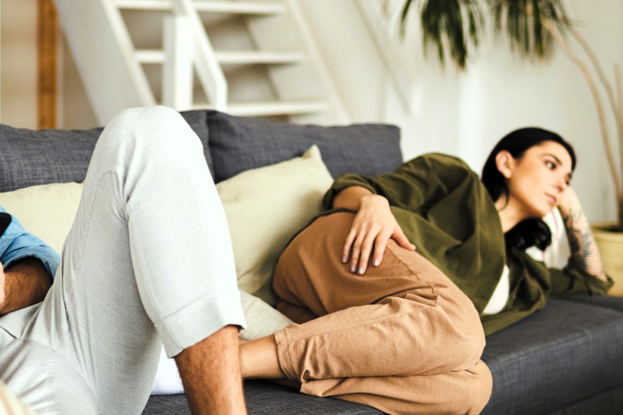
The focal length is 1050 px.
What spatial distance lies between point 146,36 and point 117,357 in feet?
15.8

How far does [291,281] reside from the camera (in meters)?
2.13

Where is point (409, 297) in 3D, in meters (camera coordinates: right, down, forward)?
(0.17, 0.16, 1.88)

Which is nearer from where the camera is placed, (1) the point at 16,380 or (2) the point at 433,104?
(1) the point at 16,380

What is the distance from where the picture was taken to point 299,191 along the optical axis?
2.34 m

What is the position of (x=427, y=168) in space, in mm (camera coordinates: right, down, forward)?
(262, -89, 2422)

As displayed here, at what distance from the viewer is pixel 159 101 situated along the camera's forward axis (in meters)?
5.39

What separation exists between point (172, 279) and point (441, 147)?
3.67 meters

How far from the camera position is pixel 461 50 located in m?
4.49

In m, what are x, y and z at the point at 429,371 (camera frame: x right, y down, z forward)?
(0.20, 0.28, 1.81)

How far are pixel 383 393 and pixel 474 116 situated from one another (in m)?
3.22

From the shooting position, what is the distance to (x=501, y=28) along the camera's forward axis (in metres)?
4.74

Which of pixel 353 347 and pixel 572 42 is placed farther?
pixel 572 42

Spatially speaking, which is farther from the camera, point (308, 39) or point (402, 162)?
point (308, 39)

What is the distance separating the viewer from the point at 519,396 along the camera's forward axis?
81.1 inches

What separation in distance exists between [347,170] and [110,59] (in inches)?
86.5

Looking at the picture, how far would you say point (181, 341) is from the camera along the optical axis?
1.29 meters

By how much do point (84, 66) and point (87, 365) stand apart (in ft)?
11.6

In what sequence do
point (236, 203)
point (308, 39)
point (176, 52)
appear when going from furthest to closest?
1. point (308, 39)
2. point (176, 52)
3. point (236, 203)

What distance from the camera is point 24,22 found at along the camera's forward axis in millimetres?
6874

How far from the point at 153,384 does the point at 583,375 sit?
105 cm

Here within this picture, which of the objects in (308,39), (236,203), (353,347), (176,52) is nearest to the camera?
(353,347)

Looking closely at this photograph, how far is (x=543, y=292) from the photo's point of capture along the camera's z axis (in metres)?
2.52
